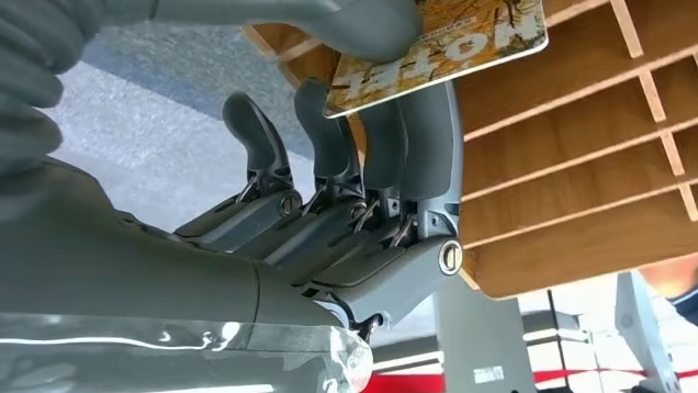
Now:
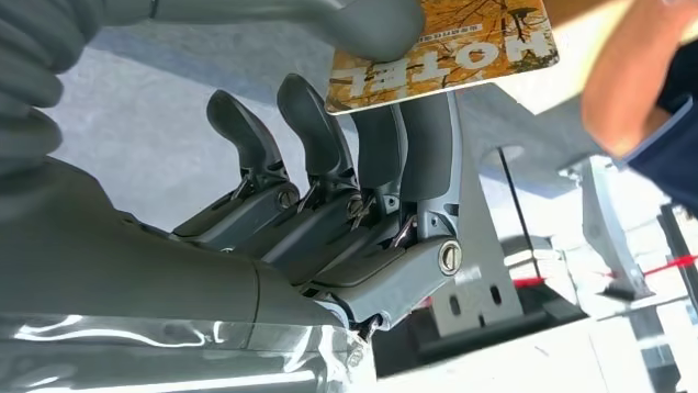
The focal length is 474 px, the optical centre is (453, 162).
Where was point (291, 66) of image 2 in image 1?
hidden
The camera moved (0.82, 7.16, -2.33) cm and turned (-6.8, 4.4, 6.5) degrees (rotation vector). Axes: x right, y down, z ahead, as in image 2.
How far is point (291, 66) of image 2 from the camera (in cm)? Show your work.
Same point in image 1: hidden, so can't triangulate
Depth by eye ≈ 176.1 cm
